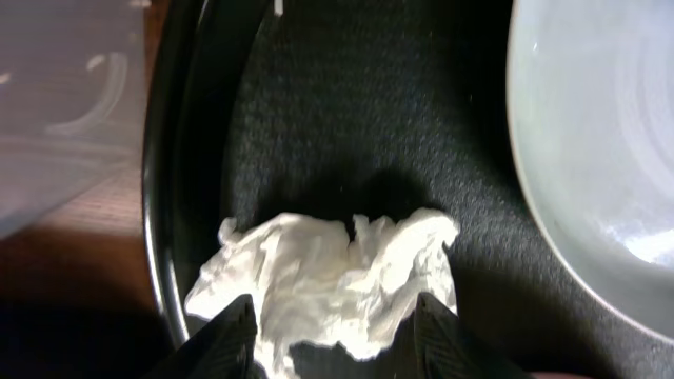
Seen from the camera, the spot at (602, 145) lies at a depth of 10.0 centimetres.
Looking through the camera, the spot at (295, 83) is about 10.4 centimetres away.
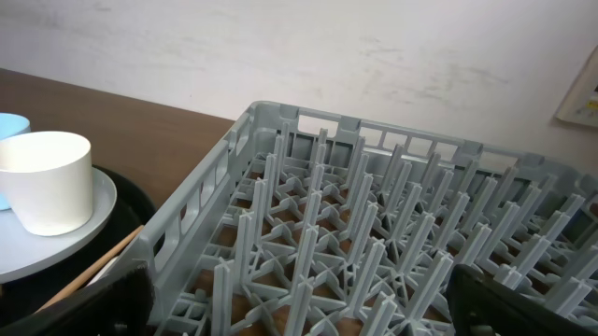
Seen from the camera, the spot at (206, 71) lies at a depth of 61.0 centimetres.
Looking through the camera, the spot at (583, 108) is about 50.3 centimetres away.
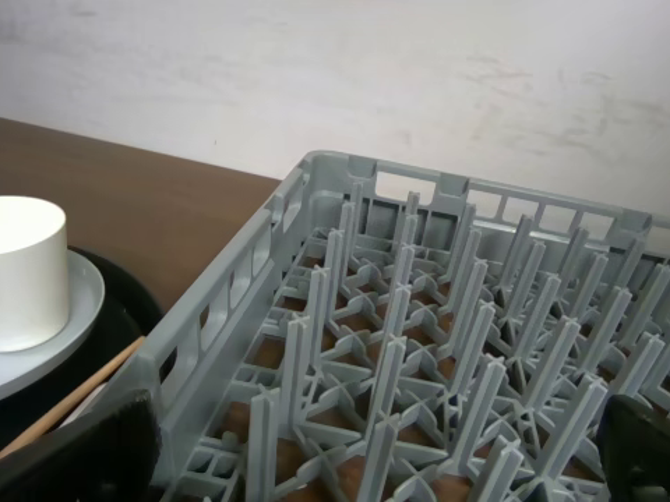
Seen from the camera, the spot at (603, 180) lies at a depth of 53.1 centimetres.
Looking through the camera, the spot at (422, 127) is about 56.6 centimetres away.
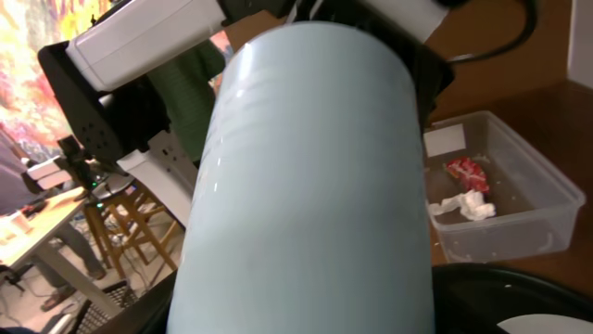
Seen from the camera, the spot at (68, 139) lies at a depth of 131.4 centimetres.
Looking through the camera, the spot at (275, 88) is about 7.6 centimetres away.
